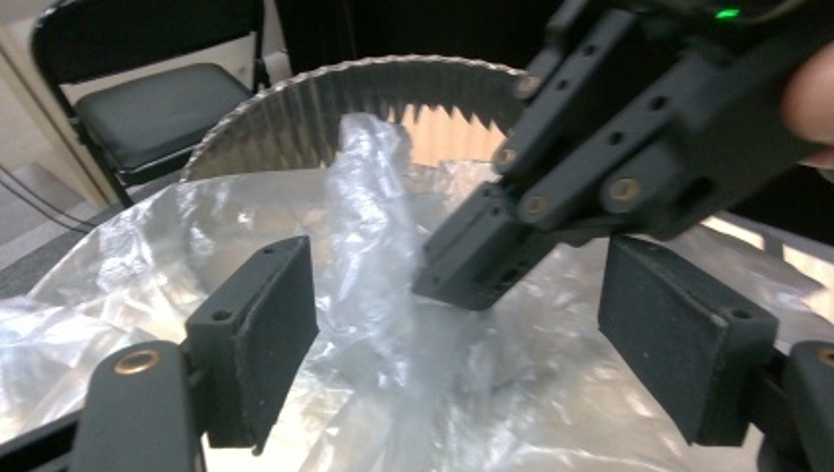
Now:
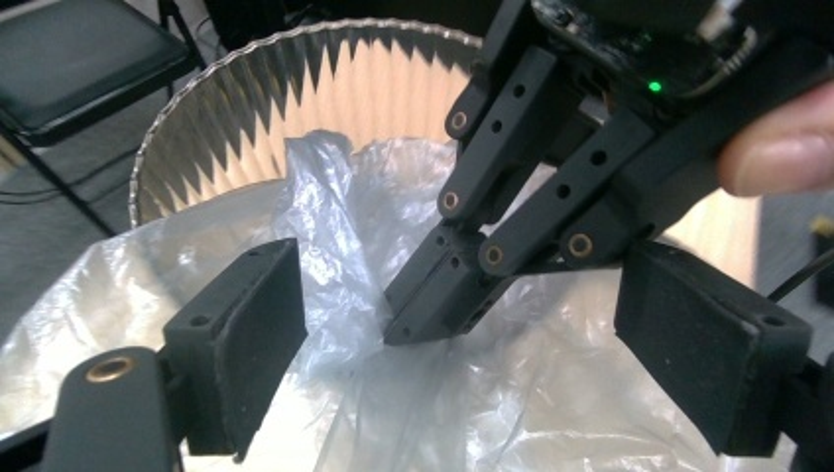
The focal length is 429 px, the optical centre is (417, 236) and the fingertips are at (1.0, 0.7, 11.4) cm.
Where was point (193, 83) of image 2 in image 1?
[263, 95]
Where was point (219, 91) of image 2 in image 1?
[285, 109]
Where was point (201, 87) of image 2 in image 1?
[270, 101]
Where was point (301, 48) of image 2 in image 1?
[368, 82]
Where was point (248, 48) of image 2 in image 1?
[318, 71]
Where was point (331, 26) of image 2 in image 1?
[398, 59]
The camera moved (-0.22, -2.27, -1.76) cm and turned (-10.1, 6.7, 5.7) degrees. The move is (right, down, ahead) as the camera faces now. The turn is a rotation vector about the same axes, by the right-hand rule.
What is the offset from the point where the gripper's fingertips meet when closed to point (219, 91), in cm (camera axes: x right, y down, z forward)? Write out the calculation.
Same point in image 1: (285, 109)
Lens distortion: small
Without the rotation = (285, 109) rotated by (10.1, -6.7, -5.7) degrees = (198, 31)
Parallax in y = 31 - 91 = -60 px
Pixels from centre = 31 - 236 = -205 px
Depth = (focal length × move down - pixels from centre × move ahead) / parallax = (429 × (-2.27) - (-205) × (-1.76)) / (-60) = (-973.83 - 360.8) / (-60) = -1334.63 / (-60) = 22.2 cm
Right of the camera = (x - centre x) × depth / focal length = (219 - 417) × 22.2 / 429 = -10.2 cm
Down from the camera = (y - centre y) × depth / focal length = (91 - 236) × 22.2 / 429 = -7.5 cm
From the fingertips = (right, down, depth) - fingertips = (-10.2, -7.5, 22.2) - (1.0, 0.7, 11.4) = (-11.2, -8.2, 10.8) cm
Would the fingertips close on that exact spot? no
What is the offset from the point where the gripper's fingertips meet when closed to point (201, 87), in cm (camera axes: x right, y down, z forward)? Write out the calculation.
Same point in image 1: (270, 101)
Lens distortion: small
Without the rotation = (270, 101) rotated by (10.1, -6.7, -5.7) degrees = (179, 23)
Parallax in y = 23 - 87 = -64 px
Pixels from centre = 23 - 236 = -213 px
Depth = (focal length × move down - pixels from centre × move ahead) / parallax = (429 × (-2.27) - (-213) × (-1.76)) / (-64) = (-973.83 - 374.88) / (-64) = -1348.71 / (-64) = 21.1 cm
Right of the camera = (x - centre x) × depth / focal length = (201 - 417) × 21.1 / 429 = -10.6 cm
Down from the camera = (y - centre y) × depth / focal length = (87 - 236) × 21.1 / 429 = -7.3 cm
From the fingertips = (right, down, depth) - fingertips = (-10.6, -7.3, 21.1) - (1.0, 0.7, 11.4) = (-11.6, -8.0, 9.7) cm
Would the fingertips close on that exact spot? no
